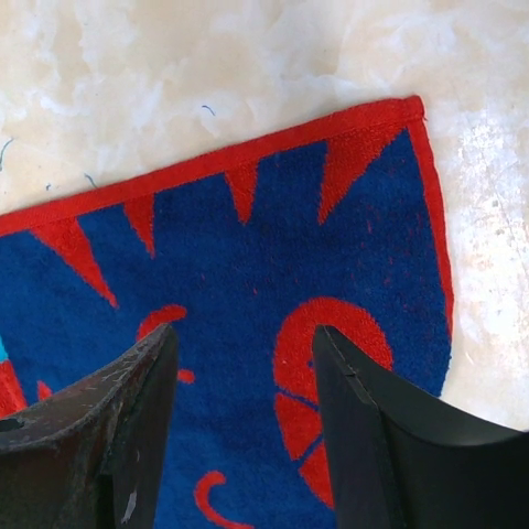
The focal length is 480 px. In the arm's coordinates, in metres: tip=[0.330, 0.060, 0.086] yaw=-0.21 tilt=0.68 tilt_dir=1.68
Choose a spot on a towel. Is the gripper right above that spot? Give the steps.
Towel: at (271, 239)
Spot straight below the gripper: (288, 279)
Error right in the image ≈ -0.008 m
Error up in the image ≈ 0.019 m
Image right, in the arm's axes = (cos(yaw), sin(yaw)) = (cos(-0.21), sin(-0.21)) = (0.978, -0.208)
Image up, in the arm's axes = (-sin(yaw), cos(yaw)) = (0.208, 0.978)
Move = error right × image right + error up × image up = -0.008 × (0.978, -0.208) + 0.019 × (0.208, 0.978) = (-0.004, 0.020) m
Target = tip + move = (0.330, 0.060) + (-0.004, 0.020) = (0.326, 0.080) m
Distance to move = √((-0.004)² + 0.020²) = 0.02040 m
Lined up (within 0.02 m)? 0.02040 ≥ 0.02, so no
